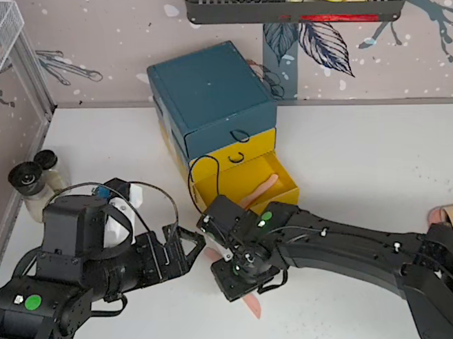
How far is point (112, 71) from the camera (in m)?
1.212
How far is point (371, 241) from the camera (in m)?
0.579
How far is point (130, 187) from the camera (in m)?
0.683
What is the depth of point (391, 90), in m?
1.260
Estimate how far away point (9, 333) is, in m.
0.476
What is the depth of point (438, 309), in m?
0.510
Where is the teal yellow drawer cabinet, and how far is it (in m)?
(216, 113), 0.907 m
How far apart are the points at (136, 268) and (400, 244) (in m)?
0.321
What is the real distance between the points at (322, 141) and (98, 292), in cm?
68.4
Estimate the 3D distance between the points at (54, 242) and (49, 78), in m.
0.786
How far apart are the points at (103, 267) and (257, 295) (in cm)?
39.7
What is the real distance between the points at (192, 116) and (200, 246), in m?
0.289
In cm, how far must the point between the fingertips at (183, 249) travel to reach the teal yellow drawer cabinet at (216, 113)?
27.5
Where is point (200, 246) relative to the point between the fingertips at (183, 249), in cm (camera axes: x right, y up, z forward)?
3.1, 1.2, -4.2
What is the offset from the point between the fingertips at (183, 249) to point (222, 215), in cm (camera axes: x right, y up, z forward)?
5.8, 5.1, -1.0
